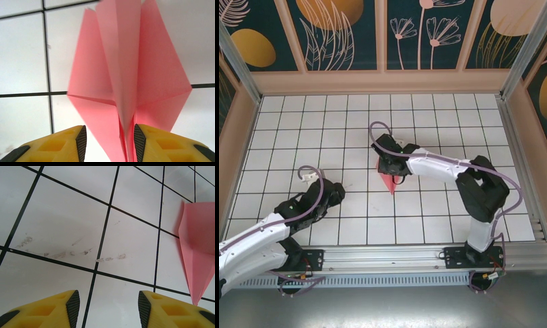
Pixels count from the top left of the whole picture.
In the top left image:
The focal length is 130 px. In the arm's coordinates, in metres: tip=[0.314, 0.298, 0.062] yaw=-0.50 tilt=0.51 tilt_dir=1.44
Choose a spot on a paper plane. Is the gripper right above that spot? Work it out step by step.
Paper plane: at (127, 77)
Spot straight below the gripper: (119, 115)
Error right in the image ≈ 0.011 m
Error up in the image ≈ 0.039 m
Image right, in the arm's axes = (cos(yaw), sin(yaw)) = (cos(-0.50), sin(-0.50)) = (0.878, -0.479)
Image up, in the arm's axes = (-sin(yaw), cos(yaw)) = (0.479, 0.878)
Move = error right · image right + error up · image up = 0.011 · (0.878, -0.479) + 0.039 · (0.479, 0.878) = (0.028, 0.029) m
Goal = tip + move = (0.314, 0.298) + (0.028, 0.029) = (0.342, 0.327) m
Length of the move = √(0.028² + 0.029²) = 0.040 m
Lined up (within 0.02 m)? 0.040 ≥ 0.02, so no
